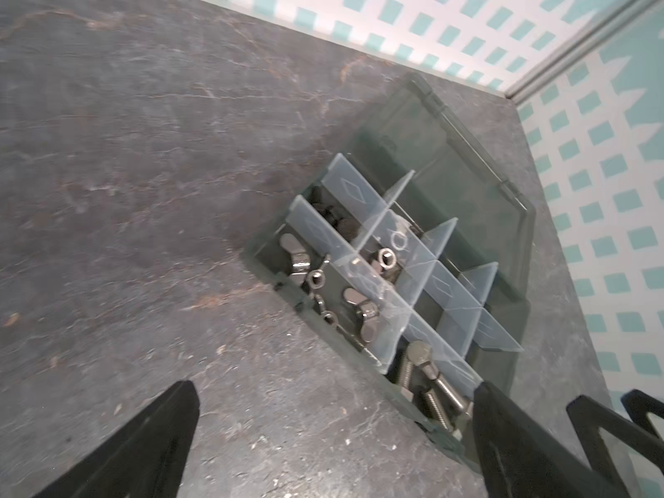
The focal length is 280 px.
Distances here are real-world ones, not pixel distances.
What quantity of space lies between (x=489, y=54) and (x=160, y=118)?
1.846 feet

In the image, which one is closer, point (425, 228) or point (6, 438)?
point (6, 438)

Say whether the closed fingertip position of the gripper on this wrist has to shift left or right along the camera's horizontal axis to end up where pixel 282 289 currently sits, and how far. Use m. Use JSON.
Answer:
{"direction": "left", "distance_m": 0.040}

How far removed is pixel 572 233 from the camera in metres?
0.53

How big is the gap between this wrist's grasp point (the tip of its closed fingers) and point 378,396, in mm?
224

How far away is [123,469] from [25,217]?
0.24 meters

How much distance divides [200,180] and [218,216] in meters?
0.04

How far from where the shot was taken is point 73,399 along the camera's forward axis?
20.0 cm

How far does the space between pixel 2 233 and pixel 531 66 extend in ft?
2.62

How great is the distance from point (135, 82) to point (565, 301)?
0.66 m

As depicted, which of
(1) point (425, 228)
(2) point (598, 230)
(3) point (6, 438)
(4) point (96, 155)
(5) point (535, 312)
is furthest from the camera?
(2) point (598, 230)

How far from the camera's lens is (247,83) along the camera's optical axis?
321mm

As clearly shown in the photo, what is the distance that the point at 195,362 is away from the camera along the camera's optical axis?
235 millimetres

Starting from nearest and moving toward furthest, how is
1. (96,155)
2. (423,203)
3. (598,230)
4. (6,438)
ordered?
(6,438), (96,155), (423,203), (598,230)

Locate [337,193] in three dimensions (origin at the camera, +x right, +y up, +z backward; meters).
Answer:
(0.006, 0.061, -0.319)

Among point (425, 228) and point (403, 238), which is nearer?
point (403, 238)

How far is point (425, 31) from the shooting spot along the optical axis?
0.45 m

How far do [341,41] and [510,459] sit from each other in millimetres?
519

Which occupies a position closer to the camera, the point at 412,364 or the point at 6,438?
the point at 6,438

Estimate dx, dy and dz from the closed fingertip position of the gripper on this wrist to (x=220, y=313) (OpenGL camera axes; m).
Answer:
(-0.099, -0.005, -0.156)

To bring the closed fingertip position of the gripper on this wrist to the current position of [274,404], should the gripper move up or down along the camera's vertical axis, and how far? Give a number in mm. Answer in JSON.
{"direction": "down", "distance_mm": 81}

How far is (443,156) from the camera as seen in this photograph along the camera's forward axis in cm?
42.8

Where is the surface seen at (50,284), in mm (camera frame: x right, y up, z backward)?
(-212, -25, -209)

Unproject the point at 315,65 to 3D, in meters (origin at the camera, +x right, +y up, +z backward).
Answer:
(-0.023, 0.233, -0.371)

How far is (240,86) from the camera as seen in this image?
1.036ft

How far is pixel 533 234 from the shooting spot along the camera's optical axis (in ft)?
1.46

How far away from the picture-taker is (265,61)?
13.36 inches
